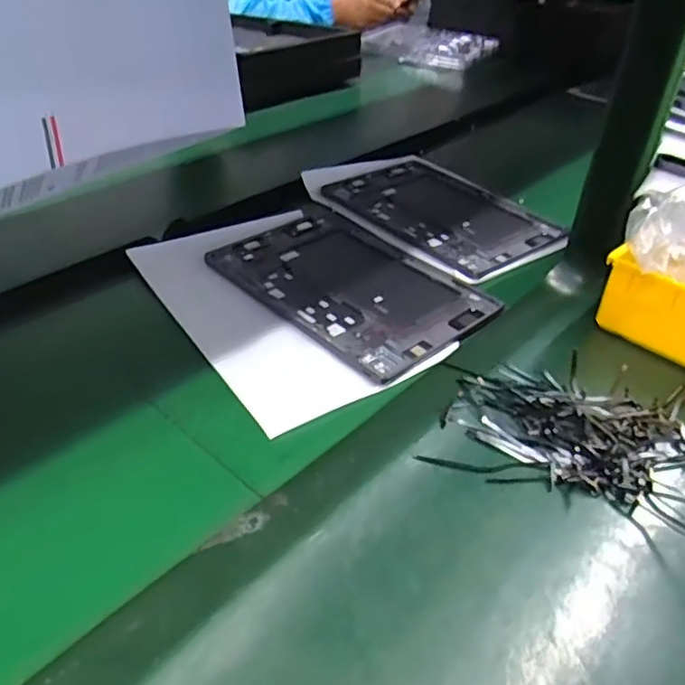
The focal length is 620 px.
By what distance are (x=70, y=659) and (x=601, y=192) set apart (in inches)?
21.00

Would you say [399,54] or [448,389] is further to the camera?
[399,54]

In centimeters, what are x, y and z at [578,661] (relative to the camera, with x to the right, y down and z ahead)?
(12.3, 16.6, 32.1)

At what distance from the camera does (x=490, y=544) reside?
1.230 feet

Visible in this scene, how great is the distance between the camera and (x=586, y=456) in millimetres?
420

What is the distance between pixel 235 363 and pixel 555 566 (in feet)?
0.905

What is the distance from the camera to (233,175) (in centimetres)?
102.9

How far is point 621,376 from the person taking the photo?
496 millimetres

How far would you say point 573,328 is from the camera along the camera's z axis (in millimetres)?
550

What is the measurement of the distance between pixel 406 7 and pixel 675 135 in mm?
1095

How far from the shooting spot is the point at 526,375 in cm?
49.4

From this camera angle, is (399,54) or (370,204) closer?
(370,204)

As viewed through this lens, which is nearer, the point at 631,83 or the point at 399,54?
the point at 631,83

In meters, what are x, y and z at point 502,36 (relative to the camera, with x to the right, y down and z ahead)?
(0.347, -0.666, 1.343)

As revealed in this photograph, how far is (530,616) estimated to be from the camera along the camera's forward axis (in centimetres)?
34.1

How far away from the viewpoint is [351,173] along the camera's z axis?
788 mm

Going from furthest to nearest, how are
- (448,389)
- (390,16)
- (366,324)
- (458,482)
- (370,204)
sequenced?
(390,16) → (370,204) → (366,324) → (448,389) → (458,482)

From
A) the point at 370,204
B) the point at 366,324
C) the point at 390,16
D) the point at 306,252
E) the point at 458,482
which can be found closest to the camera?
the point at 458,482

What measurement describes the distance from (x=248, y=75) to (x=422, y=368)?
0.916 m

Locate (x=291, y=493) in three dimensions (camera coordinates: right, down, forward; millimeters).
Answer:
(-32, 96, 391)

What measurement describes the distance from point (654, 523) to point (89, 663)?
0.339 m

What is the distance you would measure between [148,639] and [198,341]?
25.8 cm

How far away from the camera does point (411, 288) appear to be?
0.591 m
